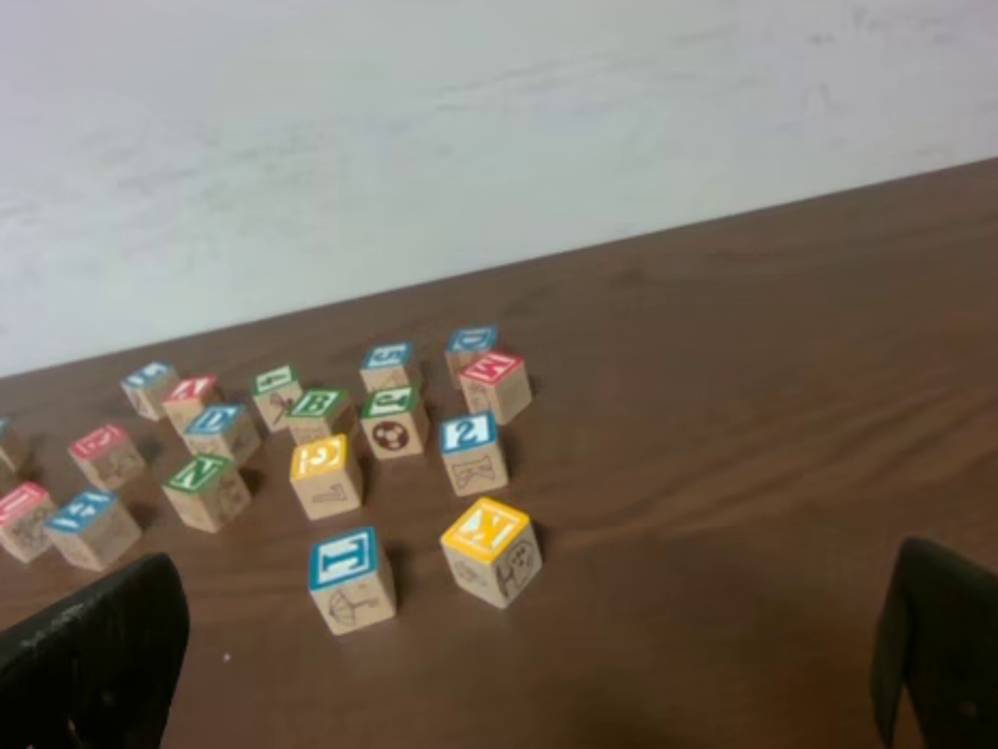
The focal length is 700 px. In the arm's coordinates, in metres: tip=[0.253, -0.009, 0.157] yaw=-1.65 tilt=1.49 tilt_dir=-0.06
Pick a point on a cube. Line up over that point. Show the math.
Cube: pixel (489, 542)
Spot straight below the gripper: below the image
Gap right in the image: about -0.044 m
Gap up in the image: about 0.153 m
Image right, in the arm's axes = (cos(yaw), sin(yaw)) = (cos(-1.65), sin(-1.65)) = (-0.079, -0.997)
Image up, in the arm's axes = (-sin(yaw), cos(yaw)) = (0.997, -0.079)
Move = gap right * image right + gap up * image up = -0.044 * (-0.079, -0.997) + 0.153 * (0.997, -0.079) = (0.156, 0.032) m
New position = tip + move = (0.253, -0.009) + (0.156, 0.032) = (0.409, 0.023) m
Distance to move = sqrt(0.156^2 + 0.032^2) = 0.159 m
Already lined up (within 0.02 m)? 0.159 >= 0.02, so no
